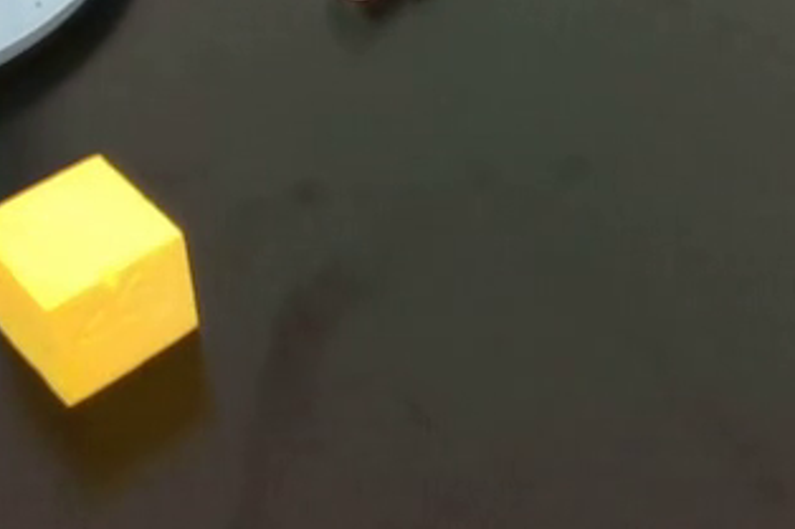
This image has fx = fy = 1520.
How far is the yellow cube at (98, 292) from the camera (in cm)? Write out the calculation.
Real size ≈ 4.7 cm
Edge pixels: (33, 188), (141, 362)
Size in the image = √((141 − 33)² + (362 − 188)²) = 205 px
Distance = focal length × real size / size in the image = 1520 × 4.7 / 205 = 34.8 cm
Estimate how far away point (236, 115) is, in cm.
42.5
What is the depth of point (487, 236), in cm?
39.0
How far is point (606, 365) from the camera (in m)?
0.359
